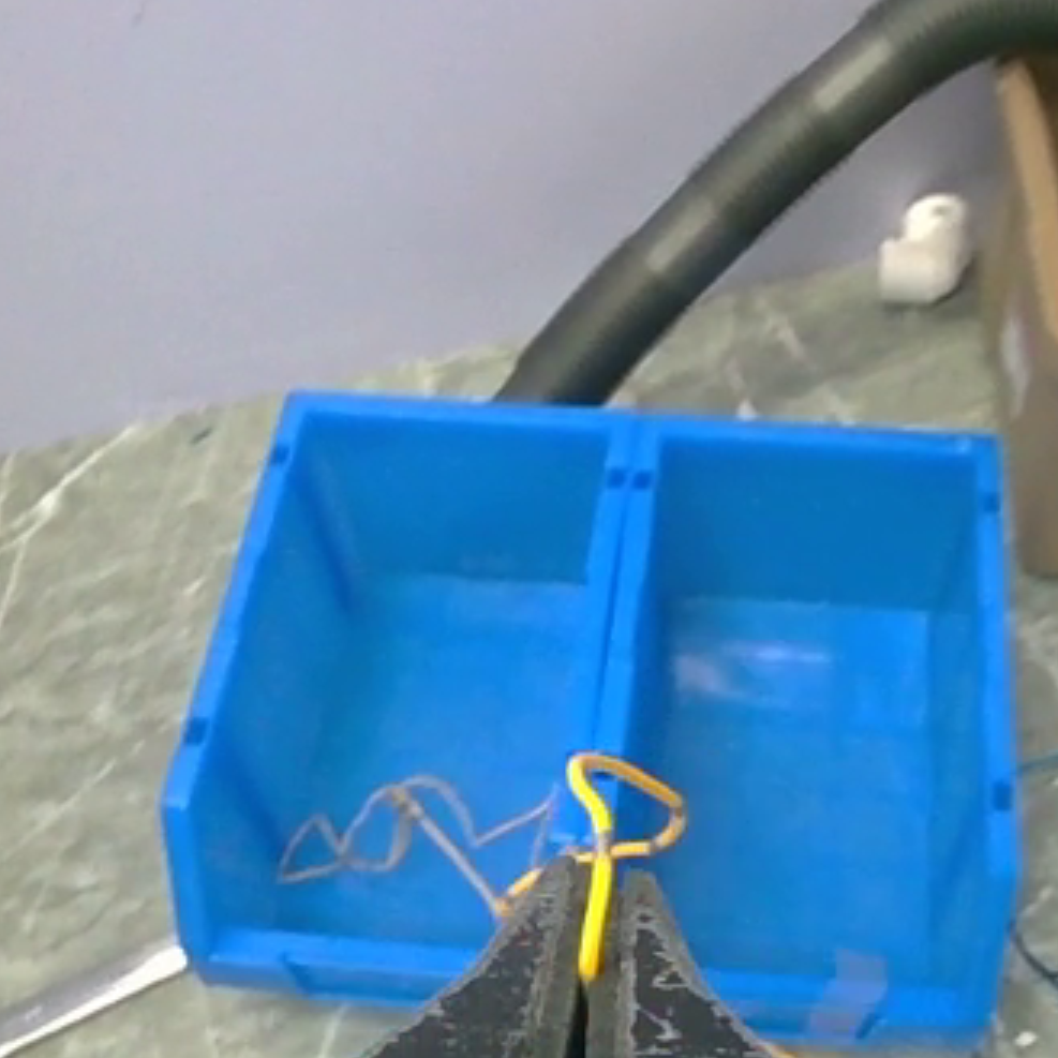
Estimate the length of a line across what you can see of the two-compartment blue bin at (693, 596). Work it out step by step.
Actual size ≈ 30.1 cm
Edge pixels: (198, 690), (1010, 747)
Size in the image = √((1010 − 198)² + (747 − 690)²) = 814 px
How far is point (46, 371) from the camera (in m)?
0.716
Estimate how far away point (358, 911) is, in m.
0.593
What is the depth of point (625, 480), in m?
0.569
